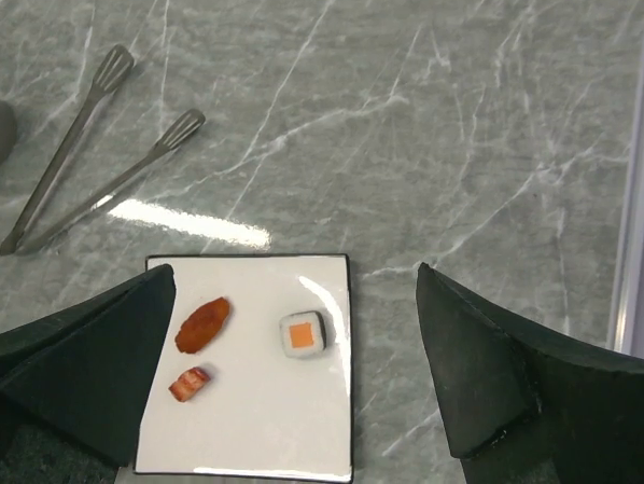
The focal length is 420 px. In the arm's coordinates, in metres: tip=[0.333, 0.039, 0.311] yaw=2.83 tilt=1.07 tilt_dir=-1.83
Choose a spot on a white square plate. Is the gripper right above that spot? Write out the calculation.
White square plate: at (271, 414)
Spot straight below the gripper: (334, 295)
Offset right in the image ≈ -0.064 m
Offset up in the image ≈ -0.115 m
Image right, in the arm's axes = (cos(yaw), sin(yaw)) = (cos(2.83), sin(2.83)) = (-0.952, 0.307)
Image up, in the arm's axes = (-sin(yaw), cos(yaw)) = (-0.307, -0.952)
Move = offset right * image right + offset up * image up = -0.064 * (-0.952, 0.307) + (-0.115) * (-0.307, -0.952) = (0.096, 0.090) m
New position = tip + move = (0.333, 0.039) + (0.096, 0.090) = (0.429, 0.129) m
Distance to move = sqrt(0.096^2 + 0.090^2) = 0.132 m
Lined up (within 0.02 m)? 0.132 >= 0.02, so no
